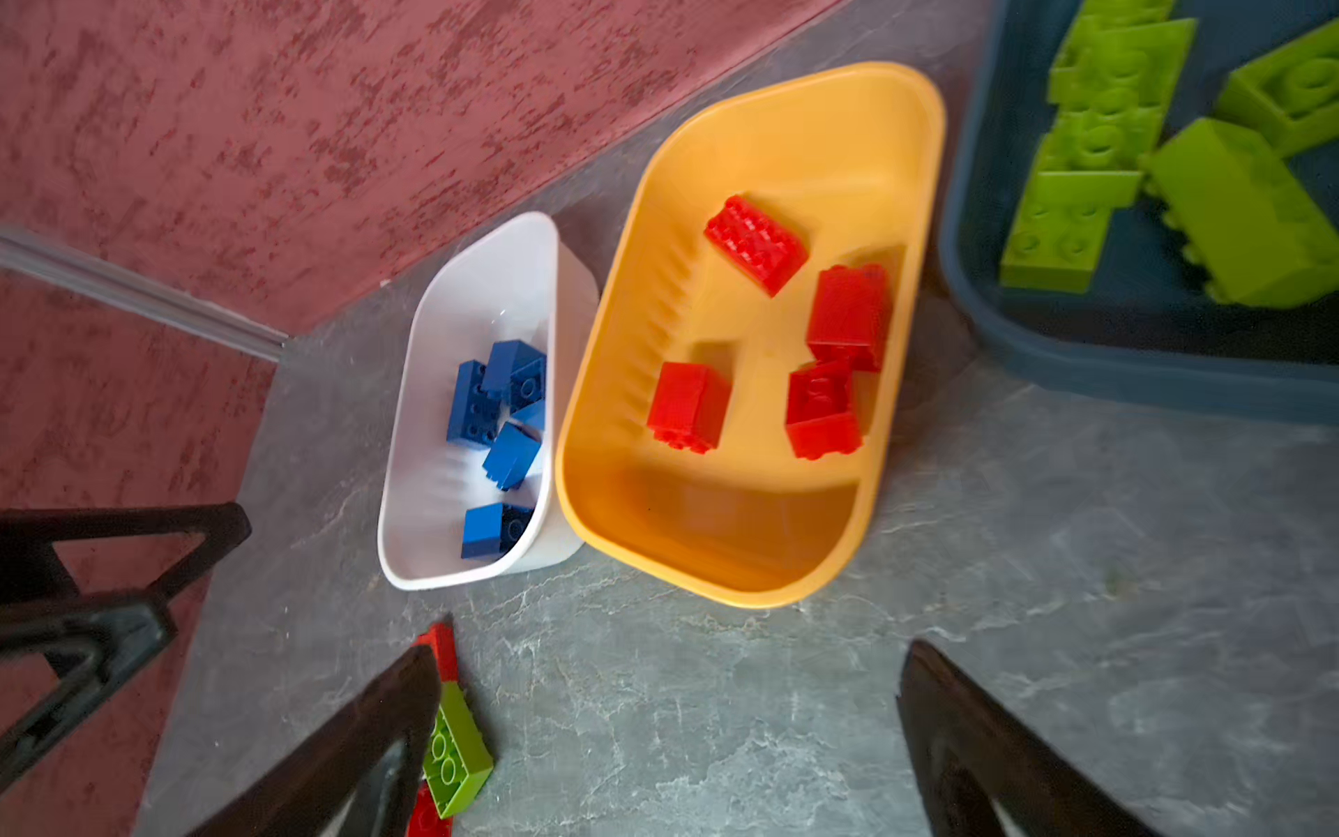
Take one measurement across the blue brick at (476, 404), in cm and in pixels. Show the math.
True size ≈ 6.5 cm
Edge pixels: (468, 447), (484, 364)
Size in the image = √((484 − 468)² + (447 − 364)²) = 85 px
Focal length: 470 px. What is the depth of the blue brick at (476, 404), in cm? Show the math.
Depth = focal length × true size ÷ size in the image = 470 × 6.5 ÷ 85 = 35.9 cm
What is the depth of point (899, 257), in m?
0.253
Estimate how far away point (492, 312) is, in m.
0.432
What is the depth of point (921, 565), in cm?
21.0
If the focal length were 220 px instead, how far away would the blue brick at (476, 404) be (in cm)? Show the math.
Depth = focal length × true size ÷ size in the image = 220 × 6.5 ÷ 85 = 16.8 cm
